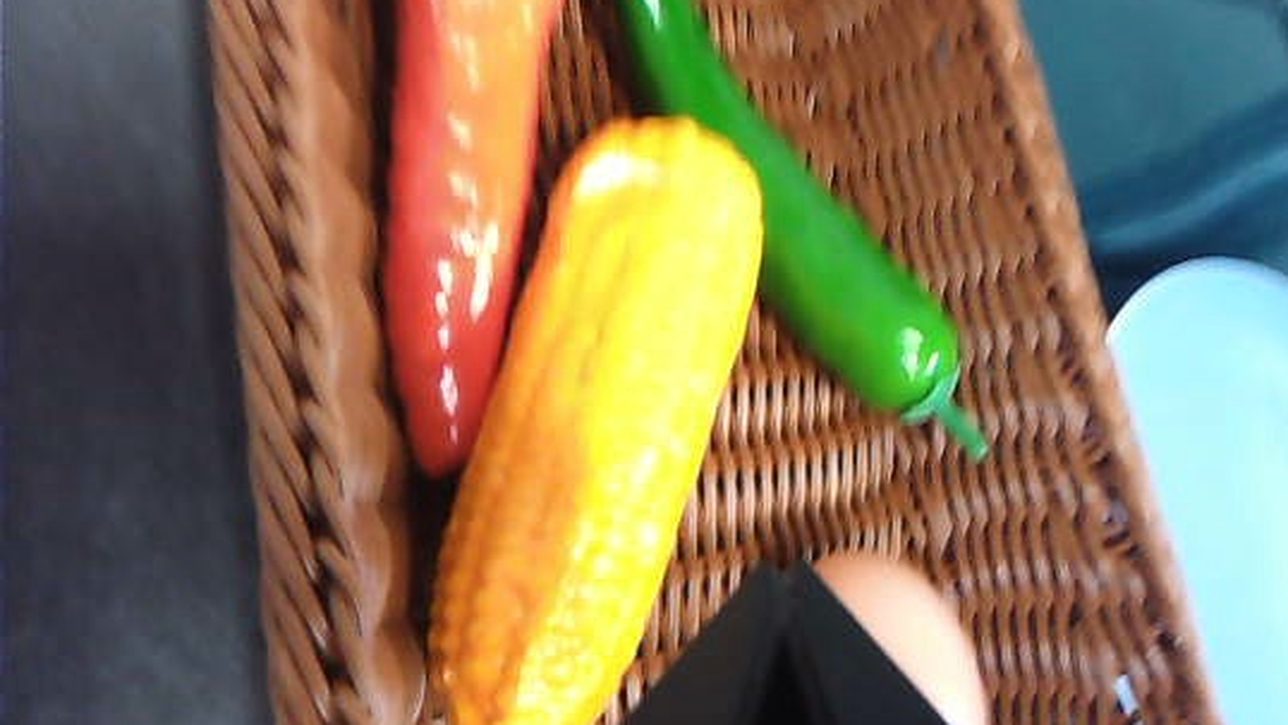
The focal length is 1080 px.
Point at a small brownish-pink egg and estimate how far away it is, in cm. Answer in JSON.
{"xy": [910, 635], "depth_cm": 23.6}
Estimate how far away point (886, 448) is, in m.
0.294
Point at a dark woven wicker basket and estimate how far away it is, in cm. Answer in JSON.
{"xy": [314, 477], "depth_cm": 16.5}
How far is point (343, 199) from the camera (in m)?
0.197
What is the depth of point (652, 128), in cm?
23.5
